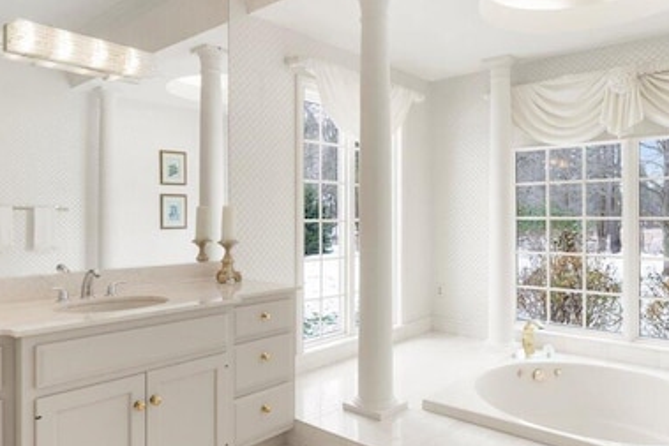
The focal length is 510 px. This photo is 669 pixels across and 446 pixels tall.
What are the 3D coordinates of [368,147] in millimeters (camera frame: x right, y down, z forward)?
(187, -427, 2821)

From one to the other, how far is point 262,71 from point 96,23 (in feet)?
3.58

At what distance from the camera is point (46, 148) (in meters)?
2.31

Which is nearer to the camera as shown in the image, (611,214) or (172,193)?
(172,193)

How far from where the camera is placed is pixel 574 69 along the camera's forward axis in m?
4.01

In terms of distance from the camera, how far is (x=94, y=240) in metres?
2.49

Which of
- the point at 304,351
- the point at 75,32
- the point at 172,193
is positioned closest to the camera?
the point at 75,32

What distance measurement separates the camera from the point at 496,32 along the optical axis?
3.59 m

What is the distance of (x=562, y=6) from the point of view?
364 cm

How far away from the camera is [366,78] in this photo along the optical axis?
2834mm

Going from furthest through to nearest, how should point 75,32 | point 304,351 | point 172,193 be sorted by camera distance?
point 304,351
point 172,193
point 75,32

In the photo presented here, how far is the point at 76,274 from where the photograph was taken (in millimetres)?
2420

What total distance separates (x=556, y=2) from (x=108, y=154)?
10.5 ft

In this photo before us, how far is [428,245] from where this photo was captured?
488 centimetres

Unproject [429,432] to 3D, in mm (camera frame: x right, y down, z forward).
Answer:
(488, 1070, 2637)

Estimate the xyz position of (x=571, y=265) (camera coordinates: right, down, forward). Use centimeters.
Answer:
(195, 34, 421)

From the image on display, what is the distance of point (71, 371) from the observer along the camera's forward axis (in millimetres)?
1836

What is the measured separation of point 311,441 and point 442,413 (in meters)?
0.74

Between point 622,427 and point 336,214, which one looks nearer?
point 622,427

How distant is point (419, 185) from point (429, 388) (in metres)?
2.04

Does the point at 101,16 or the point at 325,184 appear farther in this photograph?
the point at 325,184

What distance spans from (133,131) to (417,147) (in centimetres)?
278

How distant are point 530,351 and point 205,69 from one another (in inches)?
115
